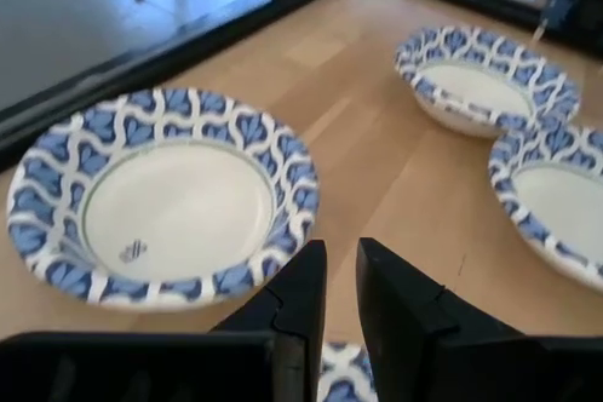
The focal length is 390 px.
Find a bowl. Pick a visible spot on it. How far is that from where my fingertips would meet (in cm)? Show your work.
Where the fingertips would meet: at (342, 256), depth: about 11.0 cm
Bowl: at (164, 195), depth: about 28.4 cm
Forward = object depth - fingertip depth = 28.4 - 11.0 = 17.4 cm
Right of the fingertips: about -11.3 cm
Down from the fingertips: about -1.3 cm
Straight-line distance = sqrt(forward^2 + right^2 + down^2) = sqrt(17.4^2 + (-11.3)^2 + (-1.3)^2) = 20.8 cm
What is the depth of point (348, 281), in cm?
26.0
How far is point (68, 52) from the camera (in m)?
1.897
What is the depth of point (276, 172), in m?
0.286
